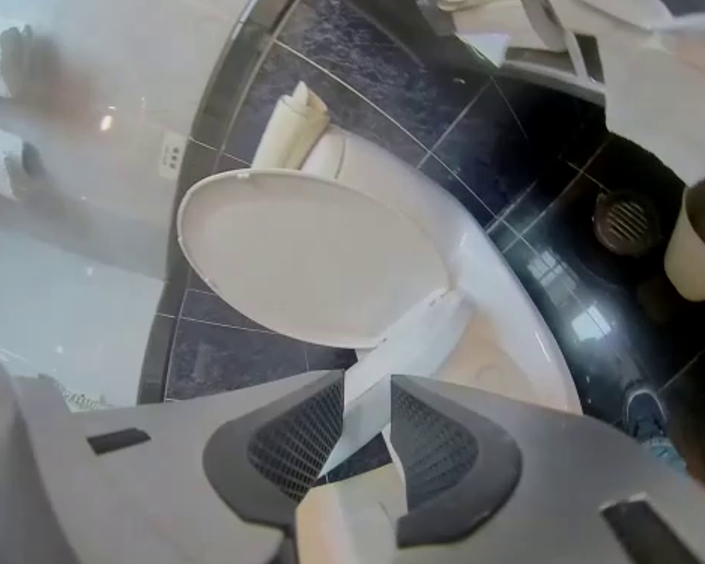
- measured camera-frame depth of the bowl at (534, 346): 27.9 centimetres.
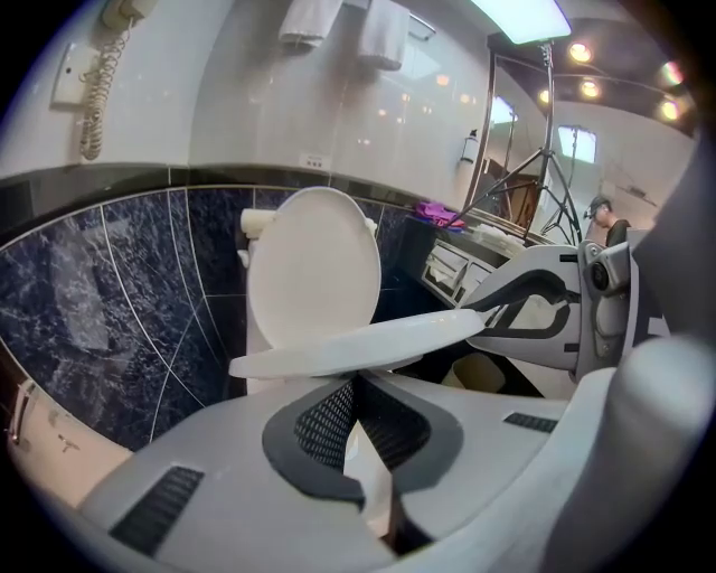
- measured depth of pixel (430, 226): 57.8 centimetres.
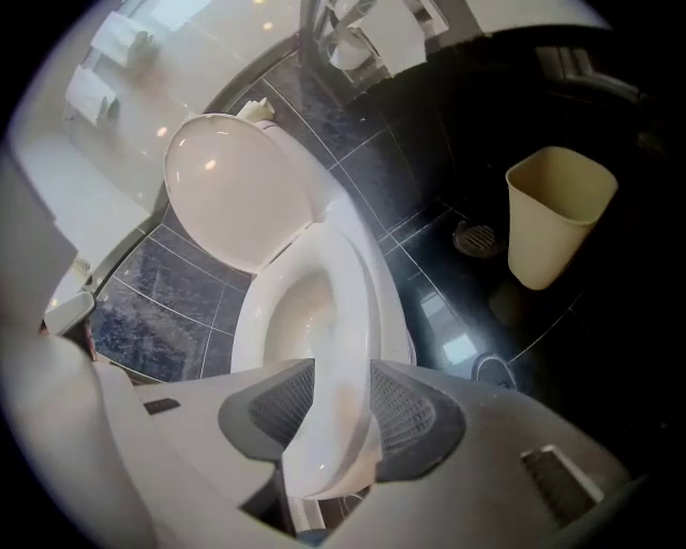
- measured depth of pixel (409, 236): 70.6 centimetres.
